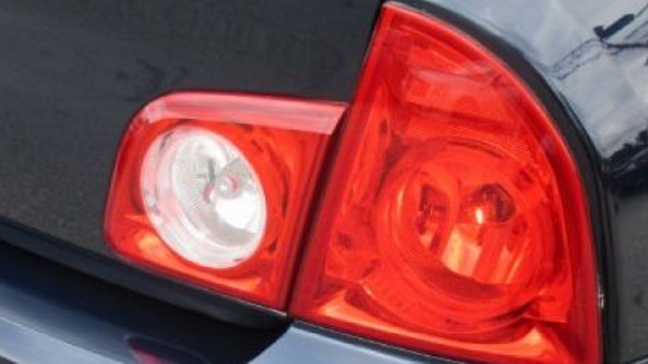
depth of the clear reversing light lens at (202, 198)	1.74 meters
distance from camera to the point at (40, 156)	1.85 meters
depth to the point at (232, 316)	1.76 meters
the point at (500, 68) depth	1.58 meters
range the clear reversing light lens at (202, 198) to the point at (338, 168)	0.15 meters
